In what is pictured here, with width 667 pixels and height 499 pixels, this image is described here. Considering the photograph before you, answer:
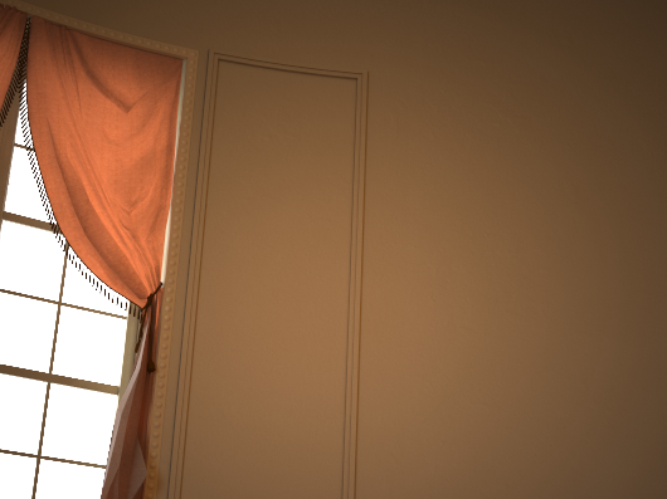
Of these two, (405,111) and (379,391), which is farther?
(405,111)

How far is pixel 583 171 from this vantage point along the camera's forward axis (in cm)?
472

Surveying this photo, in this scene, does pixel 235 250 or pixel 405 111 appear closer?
pixel 235 250

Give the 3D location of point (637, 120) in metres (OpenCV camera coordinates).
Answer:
(1.28, -0.54, 4.76)

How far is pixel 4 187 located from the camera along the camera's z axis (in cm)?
444

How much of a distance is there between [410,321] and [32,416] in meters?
1.53

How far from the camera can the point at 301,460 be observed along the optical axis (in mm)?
4231

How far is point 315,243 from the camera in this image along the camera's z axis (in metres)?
4.60

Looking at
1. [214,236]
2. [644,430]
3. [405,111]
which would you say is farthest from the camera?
[405,111]

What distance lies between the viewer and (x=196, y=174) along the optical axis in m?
4.60

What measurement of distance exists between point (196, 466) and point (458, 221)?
1493mm

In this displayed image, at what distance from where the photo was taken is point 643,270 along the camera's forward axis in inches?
176

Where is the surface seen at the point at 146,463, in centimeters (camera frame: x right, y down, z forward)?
(-69, 79, 409)

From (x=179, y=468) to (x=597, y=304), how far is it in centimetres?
177

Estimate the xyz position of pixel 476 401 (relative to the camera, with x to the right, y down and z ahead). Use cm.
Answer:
(56, 60, 436)

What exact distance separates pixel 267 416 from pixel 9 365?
1003 millimetres

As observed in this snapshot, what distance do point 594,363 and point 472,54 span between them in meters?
1.52

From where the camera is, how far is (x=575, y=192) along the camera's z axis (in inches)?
184

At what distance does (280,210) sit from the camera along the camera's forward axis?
15.2ft

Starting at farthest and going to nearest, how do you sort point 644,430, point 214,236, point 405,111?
point 405,111 → point 214,236 → point 644,430

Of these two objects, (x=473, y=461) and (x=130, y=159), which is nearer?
(x=473, y=461)

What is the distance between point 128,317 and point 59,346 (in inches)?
12.5

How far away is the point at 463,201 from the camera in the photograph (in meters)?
4.72
